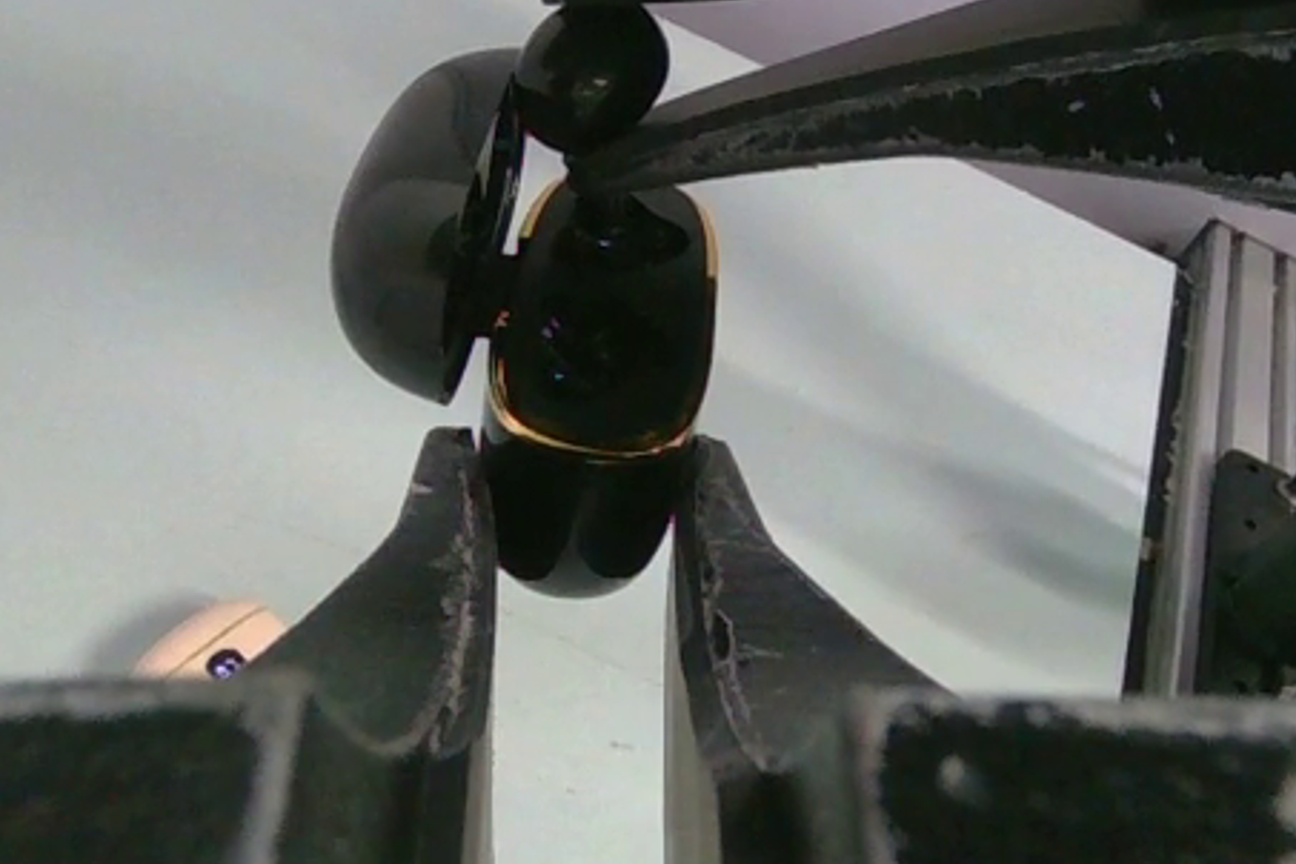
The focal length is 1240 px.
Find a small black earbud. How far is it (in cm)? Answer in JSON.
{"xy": [587, 67], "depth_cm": 13.0}
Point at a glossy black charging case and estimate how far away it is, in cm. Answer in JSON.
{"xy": [596, 387], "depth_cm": 12.5}
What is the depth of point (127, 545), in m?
0.454
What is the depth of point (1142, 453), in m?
0.633
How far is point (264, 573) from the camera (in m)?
0.460
